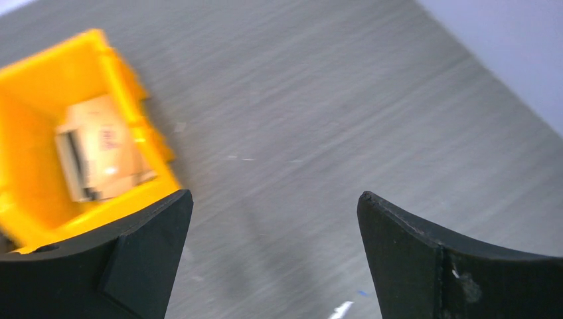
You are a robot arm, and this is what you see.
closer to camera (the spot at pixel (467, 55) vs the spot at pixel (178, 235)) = the spot at pixel (178, 235)
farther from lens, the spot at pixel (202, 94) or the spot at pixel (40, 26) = the spot at pixel (40, 26)
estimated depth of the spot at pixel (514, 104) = 0.297 m
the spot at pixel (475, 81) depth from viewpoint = 0.310 m
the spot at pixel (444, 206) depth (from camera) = 0.268 m
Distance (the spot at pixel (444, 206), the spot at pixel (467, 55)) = 0.180 m
